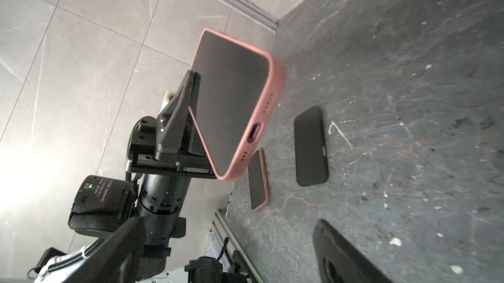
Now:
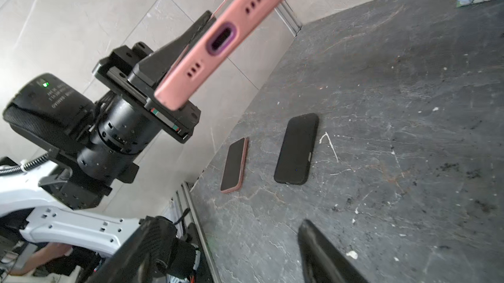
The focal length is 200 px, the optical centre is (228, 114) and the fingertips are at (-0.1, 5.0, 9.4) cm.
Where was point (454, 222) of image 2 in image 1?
[484, 180]
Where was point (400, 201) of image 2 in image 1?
[424, 172]
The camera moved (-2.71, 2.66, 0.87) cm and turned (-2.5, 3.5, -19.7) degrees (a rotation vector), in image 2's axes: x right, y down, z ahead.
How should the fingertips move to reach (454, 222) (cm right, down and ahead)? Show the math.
Match in image 1: (484, 180)
Lens distortion: small
With the camera's turn undone = (484, 180) rotated by (2.5, -3.5, 19.7) degrees = (418, 240)
Disparity in x = 418 - 454 = -36 px
Pixels from centre = 418 - 228 = 190 px
Depth = (focal length * move right - pixels from centre * move ahead) / disparity = (200 * (-2.71) - 190 * 0.87) / (-36) = (-542 - 165.3) / (-36) = -707.3 / (-36) = 19.6 cm
Right of the camera ~ 22.3 cm
Down from the camera ~ 10.0 cm
From the fingertips = (right, down, depth) - fingertips = (22.3, 10.0, 19.6) - (-0.1, 5.0, 9.4) = (22.4, 5.0, 10.2) cm
Between the fingers? no
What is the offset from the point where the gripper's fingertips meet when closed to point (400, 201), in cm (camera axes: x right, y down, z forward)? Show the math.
Match in image 1: (424, 172)
Lens distortion: small
With the camera's turn undone = (424, 172) rotated by (2.5, -3.5, 19.7) degrees = (372, 216)
Disparity in x = 372 - 400 = -28 px
Pixels from centre = 372 - 228 = 144 px
Depth = (focal length * move right - pixels from centre * move ahead) / disparity = (200 * (-2.71) - 144 * 0.87) / (-28) = (-542 - 125.28) / (-28) = -667.28 / (-28) = 23.8 cm
Right of the camera ~ 20.6 cm
Down from the camera ~ 9.8 cm
From the fingertips = (right, down, depth) - fingertips = (20.6, 9.8, 23.8) - (-0.1, 5.0, 9.4) = (20.7, 4.8, 14.4) cm
Between the fingers? no
